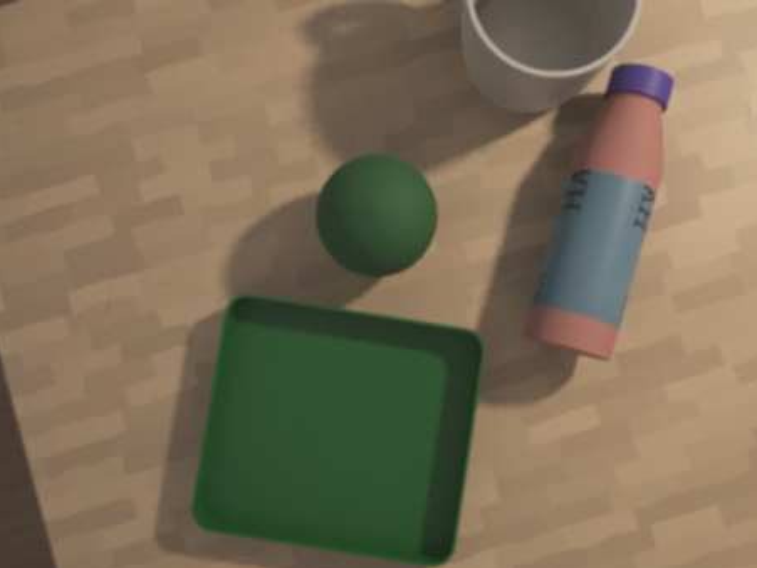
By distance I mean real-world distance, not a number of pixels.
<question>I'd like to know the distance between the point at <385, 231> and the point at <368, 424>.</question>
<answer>103 millimeters.</answer>
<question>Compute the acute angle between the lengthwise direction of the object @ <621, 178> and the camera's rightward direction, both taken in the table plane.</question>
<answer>73°.</answer>
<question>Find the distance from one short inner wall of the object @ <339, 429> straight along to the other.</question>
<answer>122 millimeters.</answer>
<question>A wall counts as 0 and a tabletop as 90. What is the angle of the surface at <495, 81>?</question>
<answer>3°.</answer>
